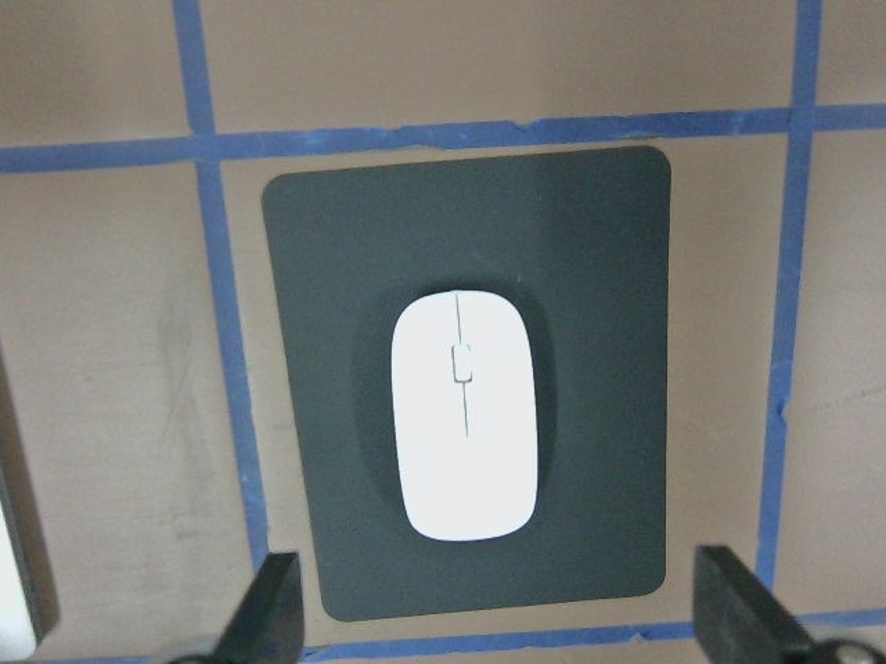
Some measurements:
Input: Teleop check — nudging the hand 0.18 m forward, would it still be short of the mouse at column 463, row 383? Return a boolean.
Output: False
Input: lateral delta fingertips to the mouse at column 463, row 383
(in m)
Output: Approximately 0.005 m left.
Input: Up or down, and how much, to bring the fingers in line with the mouse at column 463, row 383 in the wrist camera picture in m?
Output: Offset is 0.026 m up.
